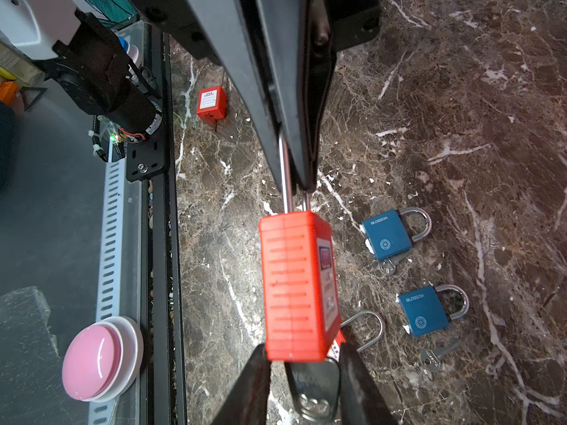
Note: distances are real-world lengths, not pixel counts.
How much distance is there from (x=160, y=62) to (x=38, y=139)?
28.2cm

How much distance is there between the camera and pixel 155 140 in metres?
0.414

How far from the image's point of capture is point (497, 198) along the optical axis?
0.805ft

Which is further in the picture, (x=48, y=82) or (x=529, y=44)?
(x=48, y=82)

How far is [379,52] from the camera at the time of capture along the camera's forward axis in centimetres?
35.4

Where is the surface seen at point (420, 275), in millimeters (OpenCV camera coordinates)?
(148, 64, 245)

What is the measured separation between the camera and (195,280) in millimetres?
322

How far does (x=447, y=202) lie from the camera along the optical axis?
260mm

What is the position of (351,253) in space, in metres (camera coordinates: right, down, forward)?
(0.080, 0.045, 0.274)

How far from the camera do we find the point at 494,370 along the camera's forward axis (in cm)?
20.2

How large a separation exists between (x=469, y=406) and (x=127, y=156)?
0.548 meters

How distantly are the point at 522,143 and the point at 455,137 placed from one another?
0.069 m

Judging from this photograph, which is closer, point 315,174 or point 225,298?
point 315,174

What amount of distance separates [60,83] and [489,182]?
0.517 m

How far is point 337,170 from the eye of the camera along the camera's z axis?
312mm

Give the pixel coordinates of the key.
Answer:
(310,390)

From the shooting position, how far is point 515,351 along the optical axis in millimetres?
202

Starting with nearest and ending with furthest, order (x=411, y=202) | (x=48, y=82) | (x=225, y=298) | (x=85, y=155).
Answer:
(x=411, y=202), (x=225, y=298), (x=85, y=155), (x=48, y=82)
